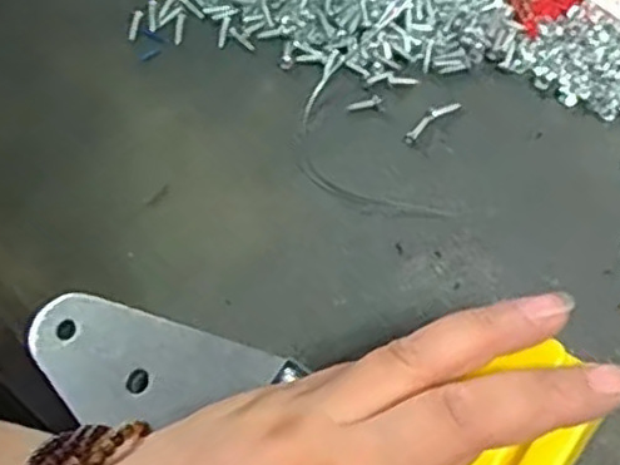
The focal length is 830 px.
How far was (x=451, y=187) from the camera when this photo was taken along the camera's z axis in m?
0.327

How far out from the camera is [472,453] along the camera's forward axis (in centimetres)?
21.9

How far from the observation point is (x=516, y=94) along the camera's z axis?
33.8 centimetres

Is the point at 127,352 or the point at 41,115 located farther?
the point at 41,115

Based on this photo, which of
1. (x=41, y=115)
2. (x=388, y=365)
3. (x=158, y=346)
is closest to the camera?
(x=388, y=365)

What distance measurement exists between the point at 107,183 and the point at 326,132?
0.299ft

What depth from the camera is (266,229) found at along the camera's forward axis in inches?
13.04

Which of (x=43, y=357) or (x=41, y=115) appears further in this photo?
(x=41, y=115)

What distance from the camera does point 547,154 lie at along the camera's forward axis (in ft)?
1.073

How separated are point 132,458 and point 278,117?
0.153 m

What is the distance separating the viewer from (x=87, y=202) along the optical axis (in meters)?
0.344

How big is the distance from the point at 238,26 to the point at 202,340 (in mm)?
141

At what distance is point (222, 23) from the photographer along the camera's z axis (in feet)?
1.193

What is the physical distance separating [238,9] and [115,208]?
0.101 meters

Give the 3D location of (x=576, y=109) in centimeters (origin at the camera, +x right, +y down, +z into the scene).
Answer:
(11.0, -5.0, 33.2)

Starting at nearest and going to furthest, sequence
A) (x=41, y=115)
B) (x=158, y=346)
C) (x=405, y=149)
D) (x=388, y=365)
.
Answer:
(x=388, y=365) < (x=158, y=346) < (x=405, y=149) < (x=41, y=115)

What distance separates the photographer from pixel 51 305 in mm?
318

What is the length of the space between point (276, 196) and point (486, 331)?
0.405 ft

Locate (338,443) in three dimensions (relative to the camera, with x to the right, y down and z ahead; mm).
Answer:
(8, 57, 226)

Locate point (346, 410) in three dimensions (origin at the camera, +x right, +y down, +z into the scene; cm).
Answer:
(1.0, 4.9, 23.3)

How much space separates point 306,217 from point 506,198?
7.9 centimetres

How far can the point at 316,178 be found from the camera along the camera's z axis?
1.094ft

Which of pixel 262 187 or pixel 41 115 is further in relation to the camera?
pixel 41 115
